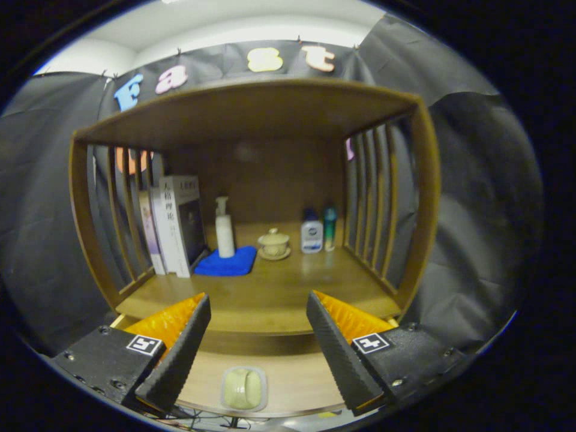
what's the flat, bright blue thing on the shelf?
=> a folded cloth
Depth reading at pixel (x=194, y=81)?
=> Roughly 689 mm.
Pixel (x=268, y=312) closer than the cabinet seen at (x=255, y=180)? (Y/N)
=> Y.
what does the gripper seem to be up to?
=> probably picking up or placing something at the shelf
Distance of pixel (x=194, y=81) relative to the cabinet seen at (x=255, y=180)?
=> Roughly 841 mm.
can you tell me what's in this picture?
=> a two-fingered gripper is in front of a wooden shelf holding books, bottles, a blue cloth and a small lidded pot, with black sheeting hung behind it.
